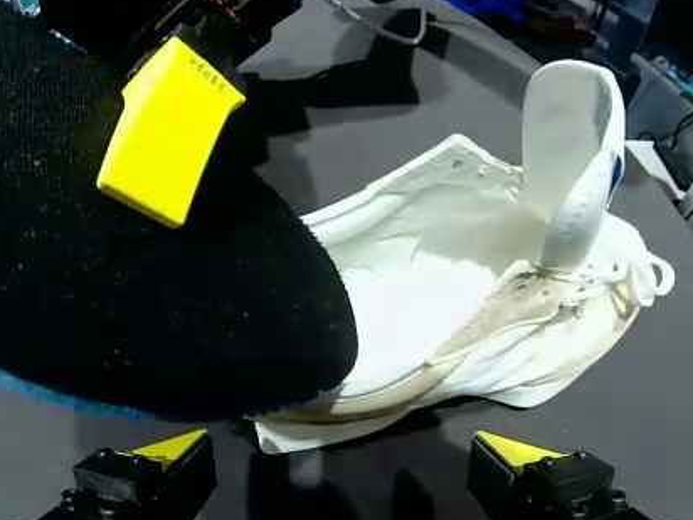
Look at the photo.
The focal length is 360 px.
- I need to know which of the surface at (374, 153) and the surface at (263, 280) is farther from the camera.
= surface at (374, 153)
- How far apart are the surface at (362, 41) and the surface at (634, 473) in real space, point to point? Use cm. Leave out the unit.
= 57.2
- Who's closer to the camera, the surface at (377, 438) or the surface at (362, 41)?
= surface at (377, 438)
- From the surface at (539, 433), how far is the surface at (263, 280)? Use cm. Leave out the unit.
= 18.9
- How far from the camera would you say the surface at (634, 473) is? Use cm. Leave out the unit.
= 14.7
- Give me the range from the camera to the surface at (266, 286). Use cm. Leave out the unit.
= 8.2
- Report the point-to-point distance between the surface at (374, 153) and the surface at (377, 438). Use cm. Leave out the unit.
= 22.4
- Please tell me the depth of the surface at (539, 433) as seen from the camera. Use cm. Leave out the unit.
= 17.2
